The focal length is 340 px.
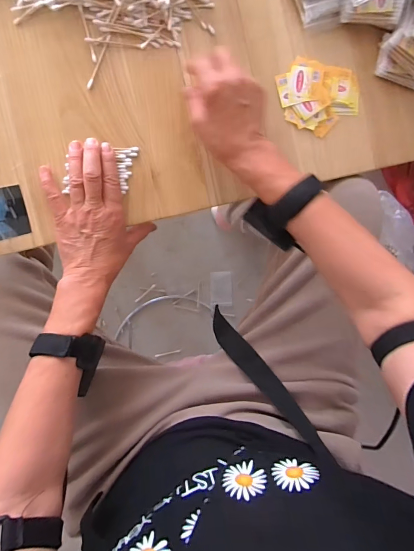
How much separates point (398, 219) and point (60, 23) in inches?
32.93

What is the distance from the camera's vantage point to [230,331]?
0.51 metres

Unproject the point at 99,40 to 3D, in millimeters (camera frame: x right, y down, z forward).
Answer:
(-132, -291, 380)

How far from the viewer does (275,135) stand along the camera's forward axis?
44.4 cm

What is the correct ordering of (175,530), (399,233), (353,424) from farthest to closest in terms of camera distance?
(399,233) > (353,424) > (175,530)

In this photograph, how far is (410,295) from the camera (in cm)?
30.0

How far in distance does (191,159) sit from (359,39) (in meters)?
0.29

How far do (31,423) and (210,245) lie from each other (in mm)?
706

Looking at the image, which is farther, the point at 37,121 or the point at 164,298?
the point at 164,298

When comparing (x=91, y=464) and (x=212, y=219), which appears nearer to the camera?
(x=91, y=464)

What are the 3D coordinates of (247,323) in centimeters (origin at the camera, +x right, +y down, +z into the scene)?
(5.8, 6.7, 50.0)

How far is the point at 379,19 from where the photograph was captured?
41.5 centimetres

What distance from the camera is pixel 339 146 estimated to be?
0.47 metres

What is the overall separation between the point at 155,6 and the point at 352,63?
278 millimetres

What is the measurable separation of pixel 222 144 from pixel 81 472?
0.41 meters

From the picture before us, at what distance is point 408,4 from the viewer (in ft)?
1.35

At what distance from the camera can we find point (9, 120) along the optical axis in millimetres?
374

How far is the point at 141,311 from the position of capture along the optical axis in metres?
1.00

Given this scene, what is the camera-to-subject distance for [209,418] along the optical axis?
0.40m

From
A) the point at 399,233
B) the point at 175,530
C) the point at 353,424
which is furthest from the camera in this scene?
the point at 399,233

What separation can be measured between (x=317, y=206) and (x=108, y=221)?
234 mm

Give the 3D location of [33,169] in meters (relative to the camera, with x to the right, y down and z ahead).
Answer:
(-0.212, -0.130, 0.388)

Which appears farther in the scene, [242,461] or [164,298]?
[164,298]
